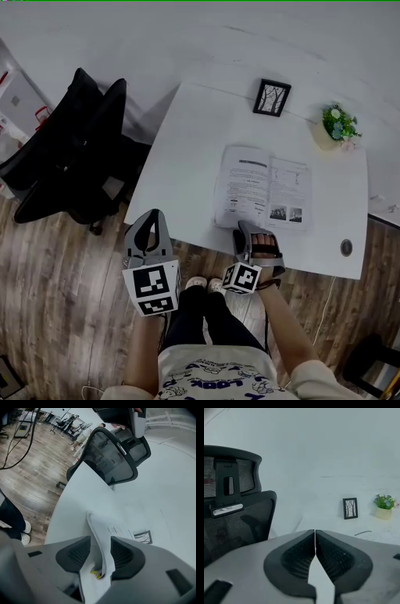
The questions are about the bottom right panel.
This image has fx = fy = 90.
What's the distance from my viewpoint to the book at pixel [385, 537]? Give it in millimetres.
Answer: Close to 322 millimetres.
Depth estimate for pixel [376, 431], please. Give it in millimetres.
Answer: Pixel [376, 431] sits about 392 millimetres away.
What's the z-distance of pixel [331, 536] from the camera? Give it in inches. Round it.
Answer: I'd say 4 inches.
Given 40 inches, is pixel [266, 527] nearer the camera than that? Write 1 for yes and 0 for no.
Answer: 1
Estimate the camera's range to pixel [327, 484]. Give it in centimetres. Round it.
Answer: The camera is 61 centimetres from pixel [327, 484].
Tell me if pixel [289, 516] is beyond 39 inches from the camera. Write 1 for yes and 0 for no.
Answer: 0
